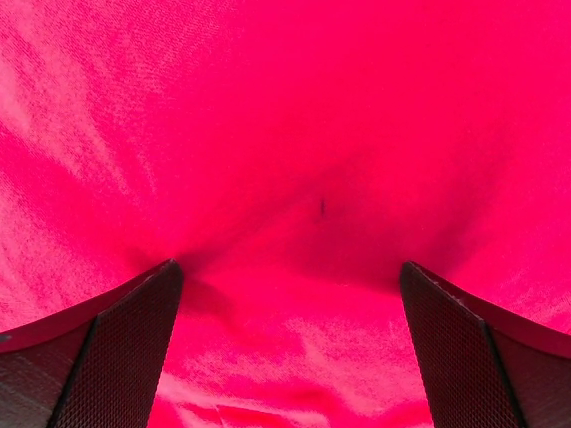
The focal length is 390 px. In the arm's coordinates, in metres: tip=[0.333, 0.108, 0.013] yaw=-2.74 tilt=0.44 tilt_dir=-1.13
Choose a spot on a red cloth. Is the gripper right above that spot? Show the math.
Red cloth: at (292, 139)
Going straight down, the gripper lands at: (288, 268)
Gap right in the image ≈ 0.001 m
Gap up in the image ≈ 0.051 m
Image right, in the arm's axes = (cos(yaw), sin(yaw)) = (cos(-2.74), sin(-2.74)) = (-0.920, -0.391)
Image up, in the arm's axes = (-sin(yaw), cos(yaw)) = (0.391, -0.920)
Move = gap right × image right + gap up × image up = 0.001 × (-0.920, -0.391) + 0.051 × (0.391, -0.920) = (0.019, -0.047) m
Goal = tip + move = (0.333, 0.108) + (0.019, -0.047) = (0.352, 0.061) m
Length of the move = √(0.019² + (-0.047)²) = 0.051 m
Lined up (within 0.02 m)? 0.051 ≥ 0.02, so no
